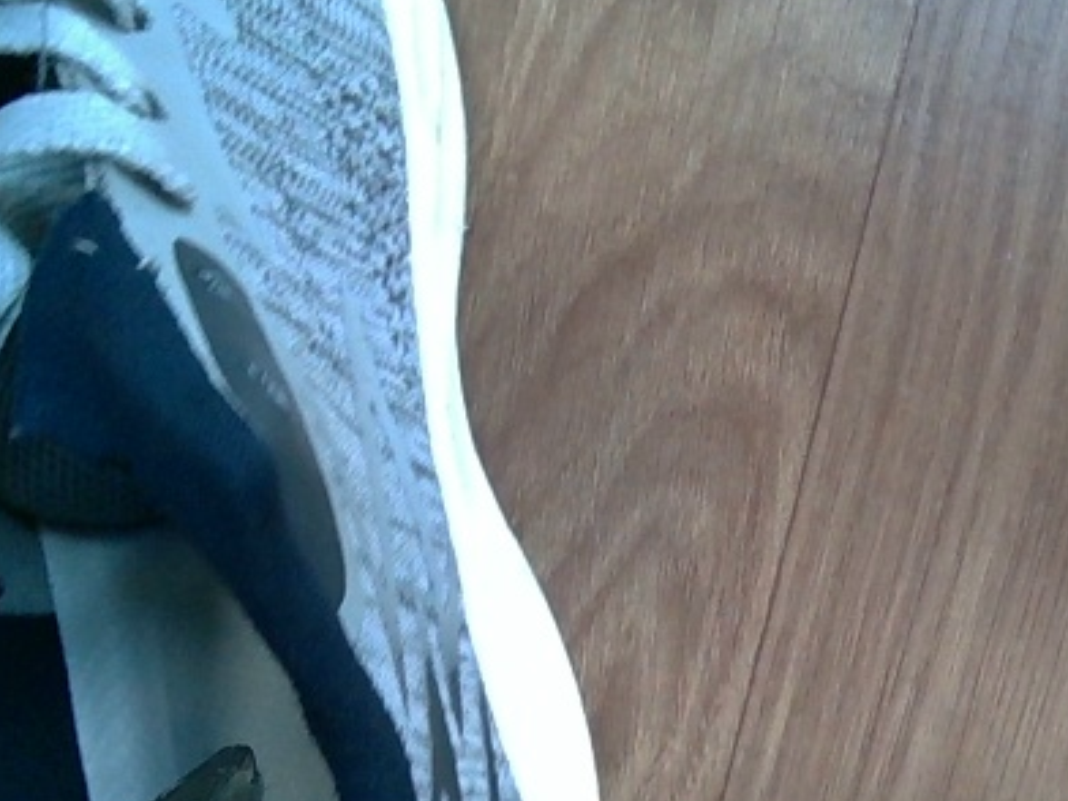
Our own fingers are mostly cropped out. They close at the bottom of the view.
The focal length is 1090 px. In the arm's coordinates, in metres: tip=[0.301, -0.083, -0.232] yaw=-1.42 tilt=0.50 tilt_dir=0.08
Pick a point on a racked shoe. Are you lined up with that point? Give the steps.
Racked shoe: at (113, 148)
Spot straight below the gripper: (643, 653)
Gap right in the image: about -0.054 m
Gap up in the image: about 0.057 m
Image right, in the arm's axes = (cos(yaw), sin(yaw)) = (cos(-1.42), sin(-1.42)) = (0.150, -0.989)
Image up, in the arm's axes = (-sin(yaw), cos(yaw)) = (0.989, 0.150)
Move = gap right * image right + gap up * image up = -0.054 * (0.150, -0.989) + 0.057 * (0.989, 0.150) = (0.048, 0.062) m
New position = tip + move = (0.301, -0.083) + (0.048, 0.062) = (0.349, -0.021) m
Distance to move = sqrt(0.048^2 + 0.062^2) = 0.078 m
Lined up (within 0.02 m)? 0.078 >= 0.02, so no
